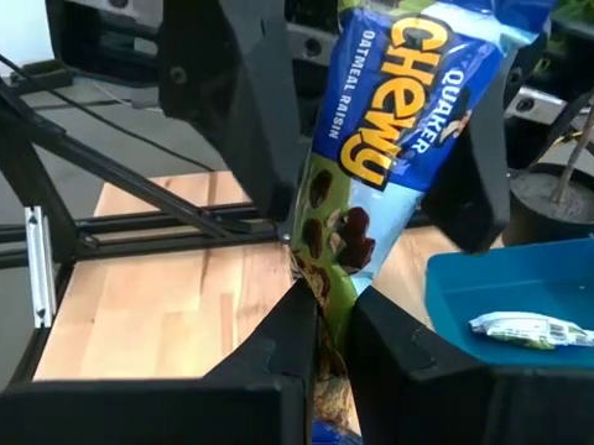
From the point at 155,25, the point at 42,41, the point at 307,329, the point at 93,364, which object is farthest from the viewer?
the point at 42,41

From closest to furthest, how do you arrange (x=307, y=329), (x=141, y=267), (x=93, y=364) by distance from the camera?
(x=307, y=329) → (x=93, y=364) → (x=141, y=267)

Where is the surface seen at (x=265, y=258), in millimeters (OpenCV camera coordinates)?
(-45, 52, 568)

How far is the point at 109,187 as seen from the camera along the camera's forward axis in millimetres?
690

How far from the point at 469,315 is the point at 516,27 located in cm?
47.1

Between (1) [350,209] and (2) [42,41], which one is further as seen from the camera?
(2) [42,41]

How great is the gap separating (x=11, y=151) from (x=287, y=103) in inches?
18.89

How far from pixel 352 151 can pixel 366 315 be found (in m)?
0.033

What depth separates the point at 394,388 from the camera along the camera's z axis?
0.205 ft

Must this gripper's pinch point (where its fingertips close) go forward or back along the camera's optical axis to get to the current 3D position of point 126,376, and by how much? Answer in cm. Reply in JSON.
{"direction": "forward", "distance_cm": 33.7}

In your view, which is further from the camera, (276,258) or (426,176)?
(276,258)

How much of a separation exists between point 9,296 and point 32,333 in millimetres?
91

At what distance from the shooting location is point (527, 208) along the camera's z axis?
0.494m

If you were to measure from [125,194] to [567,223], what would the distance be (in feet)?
2.104

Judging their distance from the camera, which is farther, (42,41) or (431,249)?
(42,41)

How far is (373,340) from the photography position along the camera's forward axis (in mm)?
73

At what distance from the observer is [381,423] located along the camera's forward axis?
6.9cm

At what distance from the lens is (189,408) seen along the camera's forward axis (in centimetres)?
3.4

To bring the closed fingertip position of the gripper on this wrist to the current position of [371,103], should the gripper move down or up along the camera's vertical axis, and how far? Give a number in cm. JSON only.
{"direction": "up", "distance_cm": 4.1}

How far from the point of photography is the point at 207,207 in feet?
2.029

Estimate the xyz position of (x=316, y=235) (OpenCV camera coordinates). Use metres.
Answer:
(0.004, 0.003, 0.088)

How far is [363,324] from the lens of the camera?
0.079m

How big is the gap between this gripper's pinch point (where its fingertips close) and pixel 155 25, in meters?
0.099

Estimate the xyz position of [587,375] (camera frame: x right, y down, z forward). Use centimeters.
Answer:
(2.5, 1.3, 3.5)

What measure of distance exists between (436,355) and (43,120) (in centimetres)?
50.3

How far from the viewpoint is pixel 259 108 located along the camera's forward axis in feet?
0.284

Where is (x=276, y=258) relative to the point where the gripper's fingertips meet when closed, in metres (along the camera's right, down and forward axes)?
(-0.038, 0.033, 0.458)
